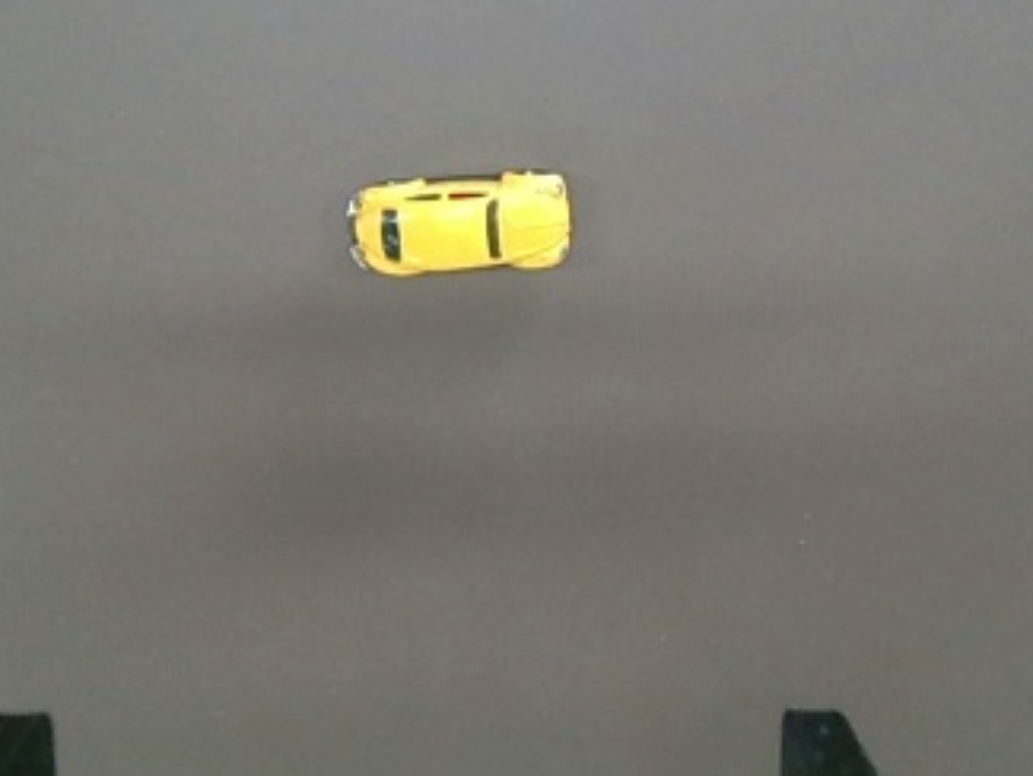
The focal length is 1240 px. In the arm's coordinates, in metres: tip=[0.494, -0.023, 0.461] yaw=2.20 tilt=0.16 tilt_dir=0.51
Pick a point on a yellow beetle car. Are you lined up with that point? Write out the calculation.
Yellow beetle car: pixel (414, 227)
Where the gripper would land: (495, 156)
Gap right in the picture ≈ -0.039 m
Gap up in the picture ≈ -0.028 m
Picture right, in the arm's axes = (cos(yaw), sin(yaw)) = (cos(2.20), sin(2.20)) = (-0.589, 0.808)
Picture up, in the arm's axes = (-sin(yaw), cos(yaw)) = (-0.808, -0.589)
Move = gap right × picture right + gap up × picture up = -0.039 × (-0.589, 0.808) + (-0.028) × (-0.808, -0.589) = (0.046, -0.015) m
Target = tip + move = (0.494, -0.023) + (0.046, -0.015) = (0.540, -0.038) m
Length of the move = √(0.046² + (-0.015)²) = 0.048 m
Lined up (within 0.02 m)? 0.048 ≥ 0.02, so no
